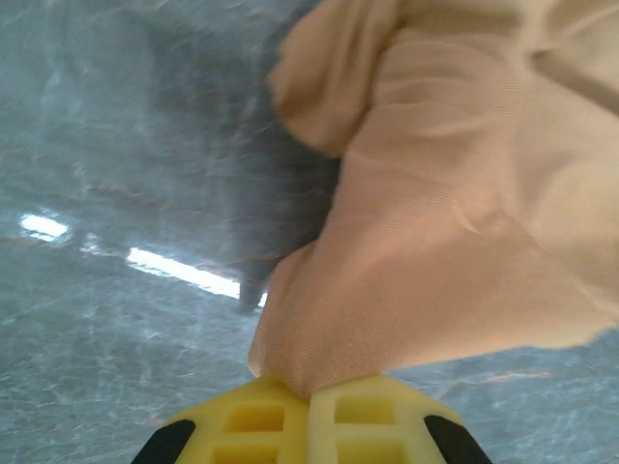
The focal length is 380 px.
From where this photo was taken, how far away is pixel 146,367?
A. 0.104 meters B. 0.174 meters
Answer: B
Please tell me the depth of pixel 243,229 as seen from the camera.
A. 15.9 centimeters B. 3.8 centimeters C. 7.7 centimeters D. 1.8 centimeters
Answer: A
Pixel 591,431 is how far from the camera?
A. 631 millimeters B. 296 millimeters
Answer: B
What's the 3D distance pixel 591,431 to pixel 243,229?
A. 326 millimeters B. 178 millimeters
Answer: A
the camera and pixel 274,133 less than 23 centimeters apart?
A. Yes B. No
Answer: A
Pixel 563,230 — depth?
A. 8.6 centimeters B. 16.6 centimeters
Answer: B
